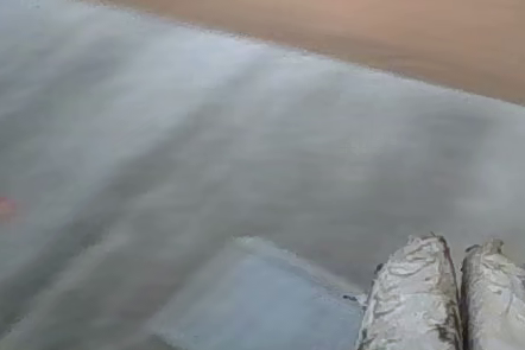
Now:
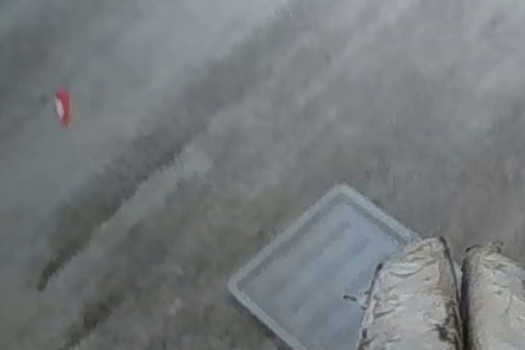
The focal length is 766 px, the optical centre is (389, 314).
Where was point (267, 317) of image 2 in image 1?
[190, 347]
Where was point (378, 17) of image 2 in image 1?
[268, 111]
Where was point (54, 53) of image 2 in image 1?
out of view
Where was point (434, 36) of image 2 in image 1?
[315, 120]
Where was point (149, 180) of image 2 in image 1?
[78, 256]
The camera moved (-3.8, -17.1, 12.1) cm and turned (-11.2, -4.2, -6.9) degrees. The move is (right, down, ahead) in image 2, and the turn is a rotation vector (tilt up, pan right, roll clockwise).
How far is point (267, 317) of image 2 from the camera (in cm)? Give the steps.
In image 1: (190, 347)
Lens distortion: small
With the camera's turn undone = (190, 347) rotated by (11.2, 4.2, 6.9) degrees = (253, 176)
Shift in y = 176 - 317 = -141 px
Pixels from centre = 176 - 314 = -138 px
Depth = (focal length * move down - pixels from centre * move ahead) / shift = (766 * (-17.1) - (-138) * 12.1) / (-141) = (-13098.6 - (-1669.8)) / (-141) = -11428.8 / (-141) = 81.1 cm
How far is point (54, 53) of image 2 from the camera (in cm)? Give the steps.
In image 1: out of view, so can't triangulate
Depth by eye: about 106.0 cm
